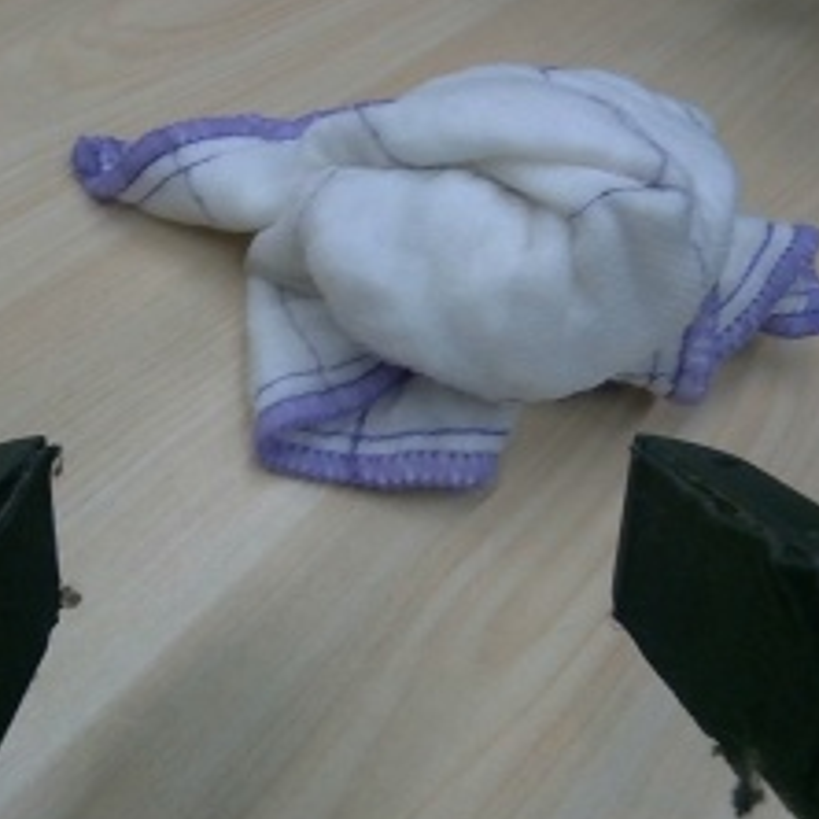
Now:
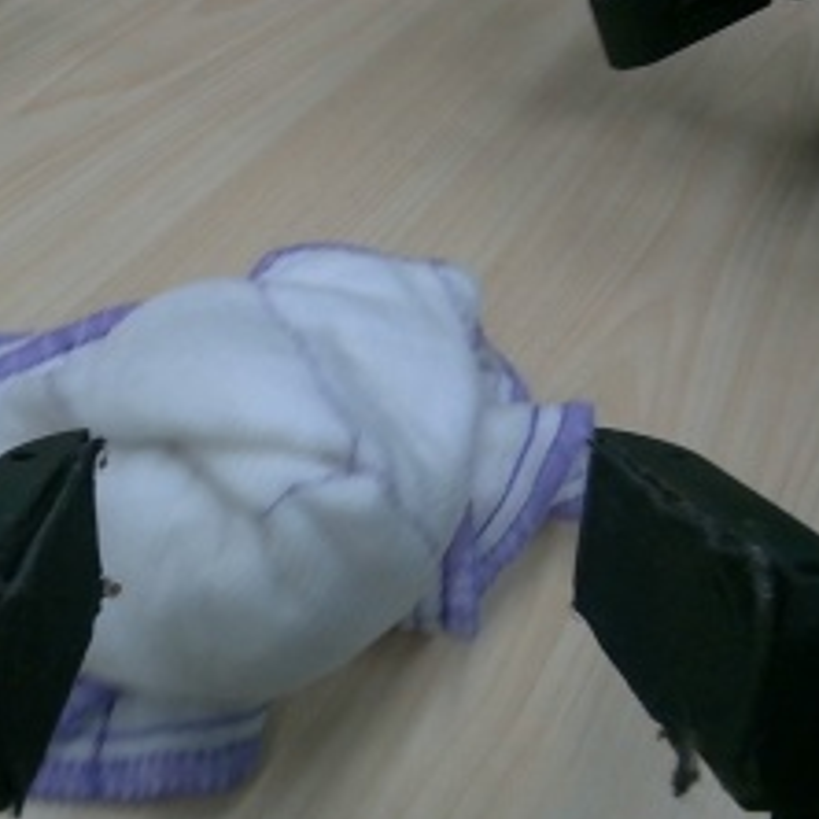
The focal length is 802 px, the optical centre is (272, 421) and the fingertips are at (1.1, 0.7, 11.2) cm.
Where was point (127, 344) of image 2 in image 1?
[430, 94]
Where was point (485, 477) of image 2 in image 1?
[730, 262]
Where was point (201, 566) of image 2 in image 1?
[509, 257]
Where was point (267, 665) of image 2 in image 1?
[546, 360]
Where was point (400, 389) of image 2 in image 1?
[680, 155]
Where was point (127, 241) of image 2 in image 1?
[369, 67]
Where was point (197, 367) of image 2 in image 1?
[514, 99]
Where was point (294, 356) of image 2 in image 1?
[599, 106]
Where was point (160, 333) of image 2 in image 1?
[465, 85]
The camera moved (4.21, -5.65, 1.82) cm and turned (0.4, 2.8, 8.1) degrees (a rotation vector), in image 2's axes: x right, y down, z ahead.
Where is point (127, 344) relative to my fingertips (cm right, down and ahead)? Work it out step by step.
In image 1: (430, 94)
Lens distortion: small
Corrected for the turn = (430, 94) rotated by (-0.4, -2.8, -8.1) degrees = (343, 87)
Parallax in y = 87 - 344 = -257 px
Pixels from centre = 87 - 421 = -334 px
Depth = (focal length * move down - pixels from centre * move ahead) / parallax = (802 * (-5.65) - (-334) * 1.82) / (-257) = (-4531.3 - (-607.88)) / (-257) = -3923.42 / (-257) = 15.3 cm
Right of the camera = (x - centre x) * depth / focal length = (127 - 272) * 15.3 / 802 = -2.8 cm
Down from the camera = (y - centre y) * depth / focal length = (344 - 421) * 15.3 / 802 = -1.5 cm
From the fingertips = (right, down, depth) - fingertips = (-2.8, -1.5, 15.3) - (1.1, 0.7, 11.2) = (-3.9, -2.2, 4.1) cm
Between the fingers? no
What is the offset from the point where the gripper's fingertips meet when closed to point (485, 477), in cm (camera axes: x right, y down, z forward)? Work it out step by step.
In image 1: (730, 262)
Lens distortion: small
Corrected for the turn = (730, 262) rotated by (-0.4, -2.8, -8.1) degrees = (653, 213)
Parallax in y = 213 - 477 = -264 px
Pixels from centre = 213 - 421 = -208 px
Depth = (focal length * move down - pixels from centre * move ahead) / parallax = (802 * (-5.65) - (-208) * 1.82) / (-264) = (-4531.3 - (-378.56)) / (-264) = -4152.74 / (-264) = 15.7 cm
Right of the camera = (x - centre x) * depth / focal length = (485 - 272) * 15.7 / 802 = 4.2 cm
Down from the camera = (y - centre y) * depth / focal length = (477 - 421) * 15.7 / 802 = 1.1 cm
From the fingertips = (right, down, depth) - fingertips = (4.2, 1.1, 15.7) - (1.1, 0.7, 11.2) = (3.1, 0.4, 4.5) cm
Between the fingers? no
